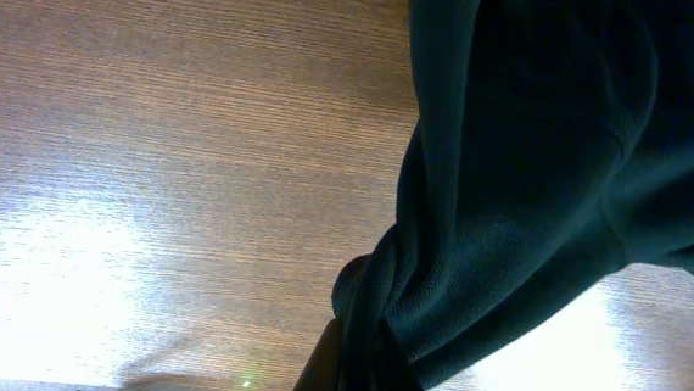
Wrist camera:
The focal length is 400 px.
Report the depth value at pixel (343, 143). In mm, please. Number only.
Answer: 248
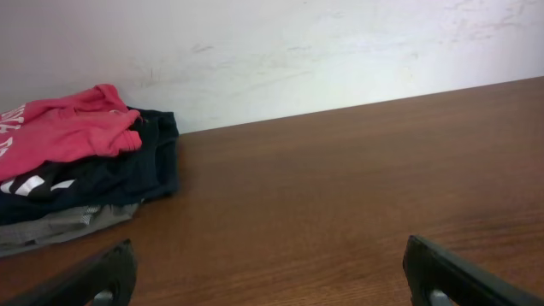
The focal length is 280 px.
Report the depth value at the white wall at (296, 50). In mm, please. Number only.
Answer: 569
